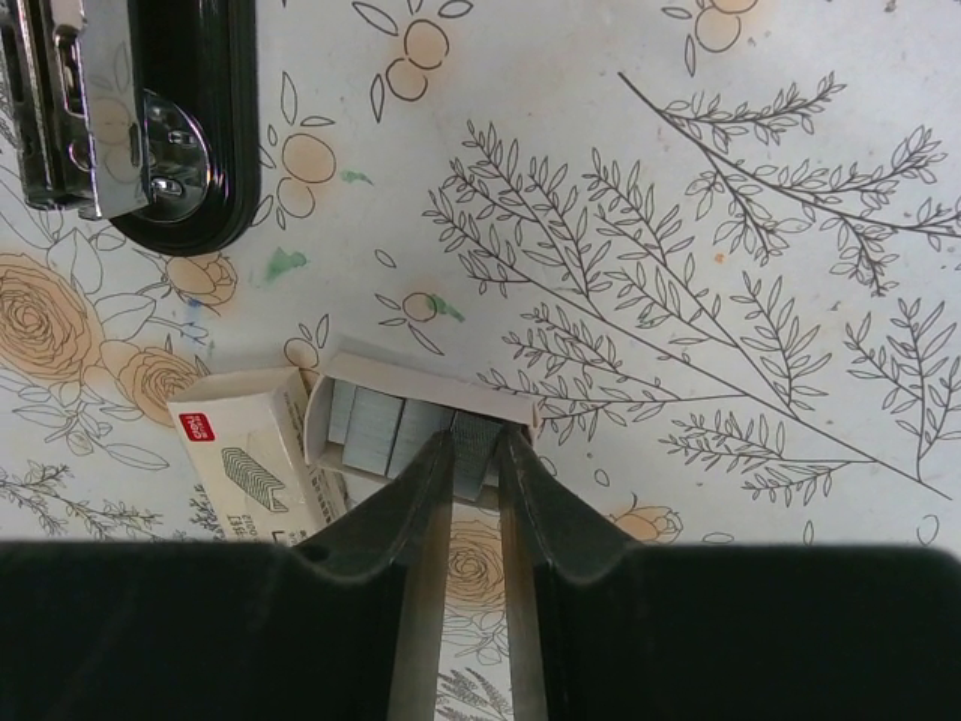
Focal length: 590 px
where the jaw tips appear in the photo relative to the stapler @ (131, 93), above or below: Below.
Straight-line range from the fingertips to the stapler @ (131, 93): 10.4 centimeters.
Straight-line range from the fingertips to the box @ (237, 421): 6.1 centimeters.
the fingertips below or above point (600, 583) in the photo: Above.
